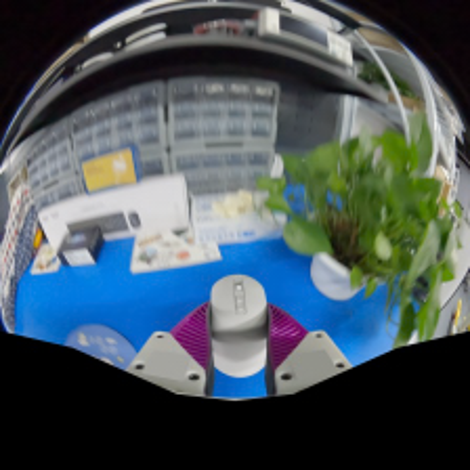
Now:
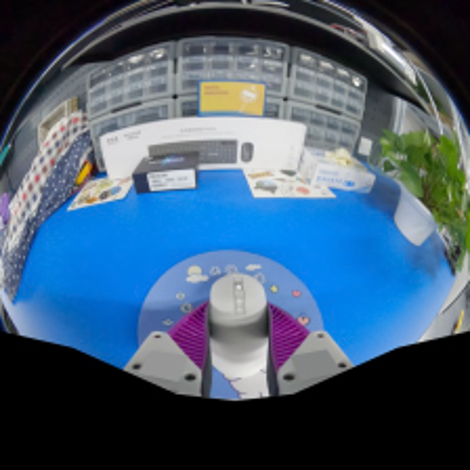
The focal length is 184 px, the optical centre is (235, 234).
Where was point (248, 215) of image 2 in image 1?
[120, 292]
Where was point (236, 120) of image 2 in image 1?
[115, 193]
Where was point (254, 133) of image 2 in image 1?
[135, 201]
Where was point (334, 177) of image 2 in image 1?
[221, 232]
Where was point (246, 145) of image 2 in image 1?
[131, 214]
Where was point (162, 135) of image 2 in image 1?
[71, 214]
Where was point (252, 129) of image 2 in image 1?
[132, 198]
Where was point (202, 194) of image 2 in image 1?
[97, 269]
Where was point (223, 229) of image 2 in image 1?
[100, 306]
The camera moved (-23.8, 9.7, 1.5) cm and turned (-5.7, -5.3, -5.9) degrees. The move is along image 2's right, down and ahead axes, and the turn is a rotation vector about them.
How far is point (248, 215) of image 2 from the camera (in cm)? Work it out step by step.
Same point in image 1: (120, 292)
Lens distortion: too large to triangulate
Depth ≈ 32.3 cm
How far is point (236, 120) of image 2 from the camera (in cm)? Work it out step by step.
Same point in image 1: (115, 193)
Lens distortion: too large to triangulate
Depth ≈ 35.8 cm
